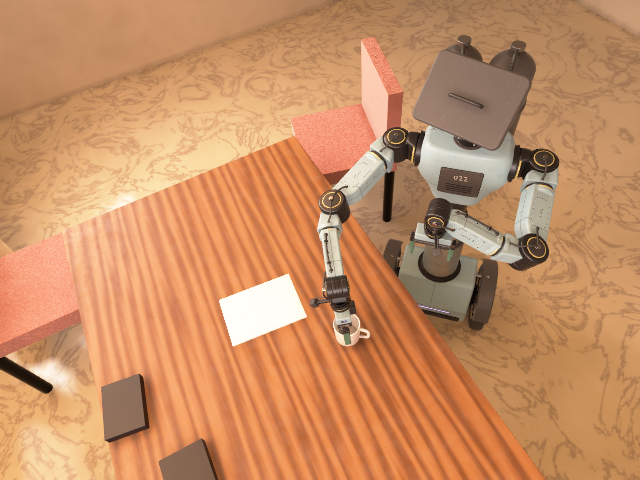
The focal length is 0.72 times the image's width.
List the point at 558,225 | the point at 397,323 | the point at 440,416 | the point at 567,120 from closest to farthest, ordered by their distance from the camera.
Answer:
1. the point at 440,416
2. the point at 397,323
3. the point at 558,225
4. the point at 567,120

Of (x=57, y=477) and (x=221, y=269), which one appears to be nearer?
(x=221, y=269)

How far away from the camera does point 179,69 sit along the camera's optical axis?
3.917 metres

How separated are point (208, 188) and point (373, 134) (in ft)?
3.129

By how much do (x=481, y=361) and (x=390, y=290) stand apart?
2.883ft

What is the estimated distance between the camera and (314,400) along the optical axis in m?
1.504

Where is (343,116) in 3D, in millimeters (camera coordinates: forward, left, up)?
(2608, -132, 692)

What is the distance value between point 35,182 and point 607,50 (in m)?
4.368

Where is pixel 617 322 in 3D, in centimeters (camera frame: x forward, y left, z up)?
(233.9, -149.6, -41.5)

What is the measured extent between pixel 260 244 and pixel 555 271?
166.3 cm

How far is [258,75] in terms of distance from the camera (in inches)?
148.80

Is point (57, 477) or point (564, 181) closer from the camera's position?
point (57, 477)

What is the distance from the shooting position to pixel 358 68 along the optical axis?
3.726 metres

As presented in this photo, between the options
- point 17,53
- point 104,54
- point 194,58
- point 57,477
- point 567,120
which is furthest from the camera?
point 194,58

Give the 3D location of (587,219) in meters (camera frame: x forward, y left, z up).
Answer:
(2.712, -1.559, 0.119)

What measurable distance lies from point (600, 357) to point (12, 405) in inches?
114.77

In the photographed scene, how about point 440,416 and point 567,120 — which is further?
point 567,120

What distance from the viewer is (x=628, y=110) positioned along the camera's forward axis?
3.205m

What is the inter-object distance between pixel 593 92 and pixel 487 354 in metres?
2.239

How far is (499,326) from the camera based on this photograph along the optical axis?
2377mm

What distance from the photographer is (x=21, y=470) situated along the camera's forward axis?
2159 mm

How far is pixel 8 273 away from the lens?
216.1 cm

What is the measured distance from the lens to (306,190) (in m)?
2.030
